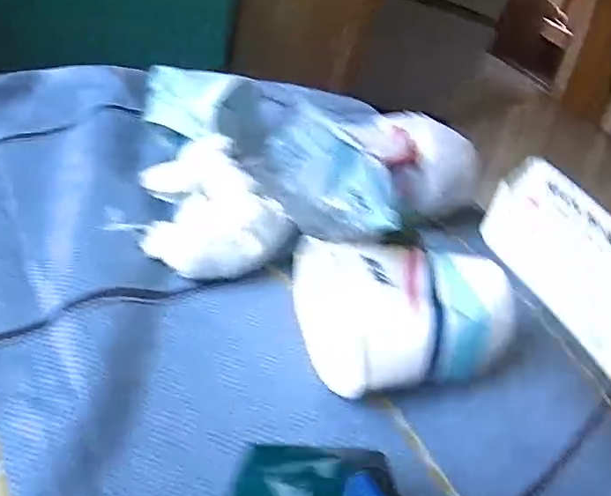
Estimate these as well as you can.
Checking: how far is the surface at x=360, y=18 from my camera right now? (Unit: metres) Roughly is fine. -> 1.2 m or so.
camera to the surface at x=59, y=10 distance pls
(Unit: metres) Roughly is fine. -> About 1.4 m.
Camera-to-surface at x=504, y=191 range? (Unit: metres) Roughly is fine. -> Approximately 0.2 m.
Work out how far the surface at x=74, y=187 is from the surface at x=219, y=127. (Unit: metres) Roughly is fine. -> roughly 0.1 m
